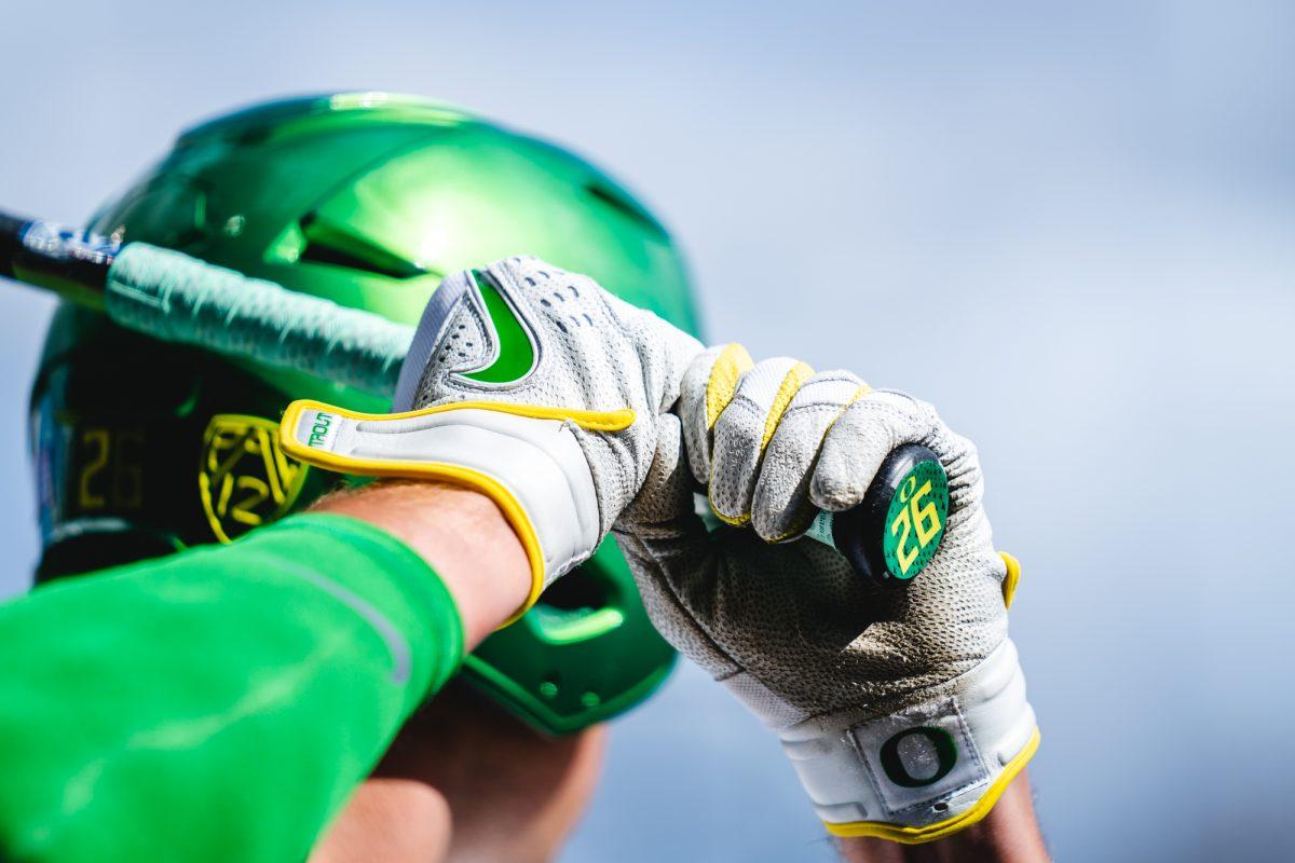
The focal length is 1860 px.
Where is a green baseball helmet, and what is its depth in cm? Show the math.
Pixel: (358, 254)
Edge pixels: (64, 305), (695, 326)
Size in pixels = √((695 - 64)² + (326 - 305)²) = 631 px
Physical size ≈ 28.7 cm
Distance from the camera = focal length · physical size / size in pixels = 1860 · 28.7 / 631 = 84.6 cm
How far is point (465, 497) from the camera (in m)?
0.510
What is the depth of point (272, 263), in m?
0.827
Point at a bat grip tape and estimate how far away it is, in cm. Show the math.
Pixel: (253, 318)
Edge pixels: (108, 277), (400, 362)
Size in pixels = √((400 - 108)² + (362 - 277)²) = 304 px
Physical size ≈ 11.6 cm
Distance from the camera = focal length · physical size / size in pixels = 1860 · 11.6 / 304 = 71.0 cm
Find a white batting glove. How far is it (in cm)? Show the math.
Pixel: (823, 625)
Edge pixels: (695, 361), (971, 823)
Size in pixels = √((971 - 695)² + (823 - 361)²) = 538 px
Physical size ≈ 19.4 cm
Distance from the camera = focal length · physical size / size in pixels = 1860 · 19.4 / 538 = 67.1 cm
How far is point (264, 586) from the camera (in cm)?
43.4
